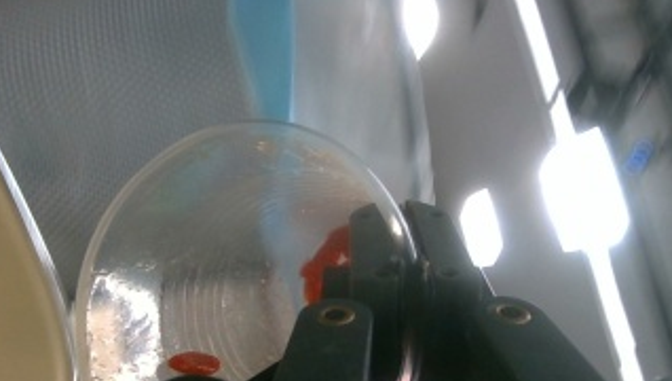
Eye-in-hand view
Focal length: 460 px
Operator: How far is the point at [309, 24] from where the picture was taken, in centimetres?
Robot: 18.0 centimetres
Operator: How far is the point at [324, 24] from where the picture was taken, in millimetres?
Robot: 181 millimetres
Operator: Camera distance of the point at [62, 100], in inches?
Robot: 7.9 inches
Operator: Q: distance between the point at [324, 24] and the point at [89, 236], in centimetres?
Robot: 15.0 centimetres
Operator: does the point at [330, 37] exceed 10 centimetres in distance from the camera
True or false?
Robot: true
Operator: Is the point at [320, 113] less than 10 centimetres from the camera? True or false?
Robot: false
